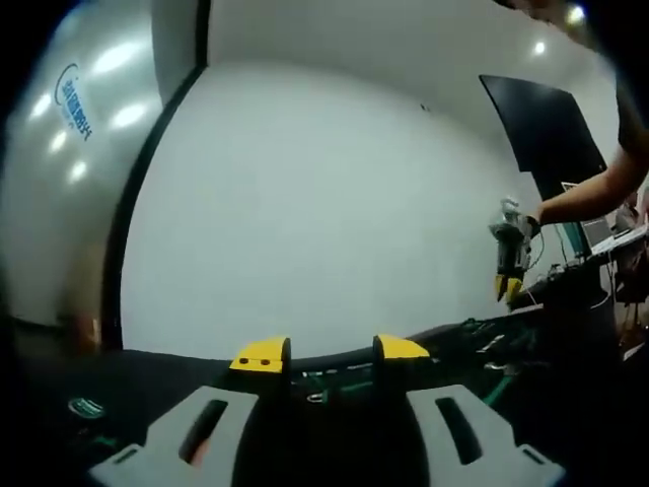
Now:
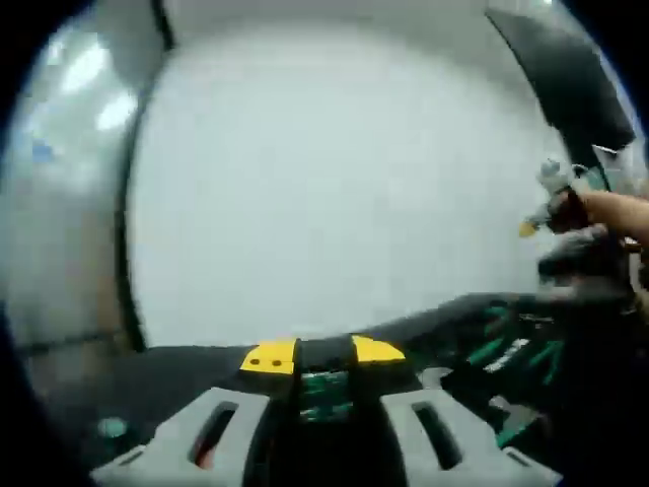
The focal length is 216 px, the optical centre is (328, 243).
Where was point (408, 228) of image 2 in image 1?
[394, 263]
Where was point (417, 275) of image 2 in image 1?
[398, 305]
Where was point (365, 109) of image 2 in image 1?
[368, 153]
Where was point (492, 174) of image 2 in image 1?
[474, 224]
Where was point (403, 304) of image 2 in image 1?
[384, 330]
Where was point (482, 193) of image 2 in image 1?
[463, 240]
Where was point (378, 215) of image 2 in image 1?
[369, 247]
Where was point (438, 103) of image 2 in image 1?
[432, 157]
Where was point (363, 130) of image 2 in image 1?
[364, 172]
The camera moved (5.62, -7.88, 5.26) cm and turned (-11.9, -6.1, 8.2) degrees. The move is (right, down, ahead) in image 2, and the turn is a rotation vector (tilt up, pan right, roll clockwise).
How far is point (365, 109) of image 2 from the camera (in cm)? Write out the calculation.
Match in image 1: (368, 153)
Lens distortion: too large to triangulate
Depth: about 77.6 cm
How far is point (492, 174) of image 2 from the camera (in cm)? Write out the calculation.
Match in image 1: (474, 224)
Lens distortion: too large to triangulate
Depth: about 87.3 cm
